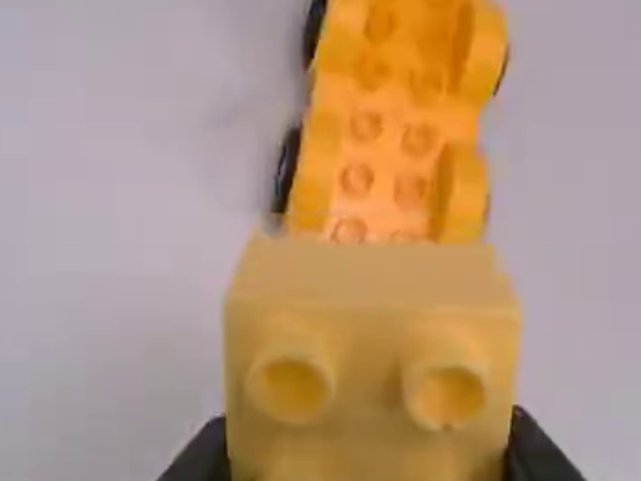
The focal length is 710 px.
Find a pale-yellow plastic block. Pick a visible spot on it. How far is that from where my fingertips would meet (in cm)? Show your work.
Where the fingertips would meet: pixel (367, 450), depth ≈ 9.5 cm
Pale-yellow plastic block: pixel (374, 350), depth ≈ 7.6 cm
Ahead = object depth - fingertip depth = 7.6 - 9.5 = -1.9 cm
Right of the fingertips ≈ 0.1 cm
Down from the fingertips ≈ -1.7 cm
Distance = sqrt(ahead^2 + right^2 + down^2) = sqrt((-1.9)^2 + 0.1^2 + (-1.7)^2) = 2.6 cm
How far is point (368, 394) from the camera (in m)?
0.078
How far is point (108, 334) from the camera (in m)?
0.202
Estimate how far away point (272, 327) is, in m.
0.076
